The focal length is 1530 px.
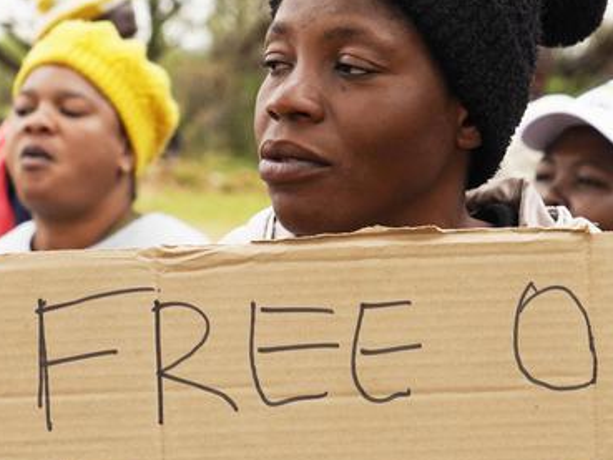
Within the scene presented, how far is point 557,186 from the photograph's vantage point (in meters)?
3.67

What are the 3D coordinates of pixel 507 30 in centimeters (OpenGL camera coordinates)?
(27, 27, -205)

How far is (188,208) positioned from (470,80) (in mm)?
15865

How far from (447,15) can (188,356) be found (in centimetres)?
55

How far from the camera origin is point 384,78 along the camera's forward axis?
1.97 meters

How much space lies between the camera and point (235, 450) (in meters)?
1.80

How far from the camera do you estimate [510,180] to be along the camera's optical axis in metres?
2.27

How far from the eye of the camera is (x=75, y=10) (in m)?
4.72

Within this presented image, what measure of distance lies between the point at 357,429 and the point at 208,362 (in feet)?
0.64

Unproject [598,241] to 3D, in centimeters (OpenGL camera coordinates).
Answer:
(35, -1, -183)

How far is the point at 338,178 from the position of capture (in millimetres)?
1938

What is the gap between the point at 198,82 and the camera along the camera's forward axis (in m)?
27.6

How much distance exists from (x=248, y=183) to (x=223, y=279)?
18.2 m

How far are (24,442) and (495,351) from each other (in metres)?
0.57

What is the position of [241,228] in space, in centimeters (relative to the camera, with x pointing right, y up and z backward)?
(-10, 0, -228)

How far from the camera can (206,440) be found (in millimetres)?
1806

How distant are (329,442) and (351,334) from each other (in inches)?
5.2

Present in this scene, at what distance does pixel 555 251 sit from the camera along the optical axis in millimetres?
1830
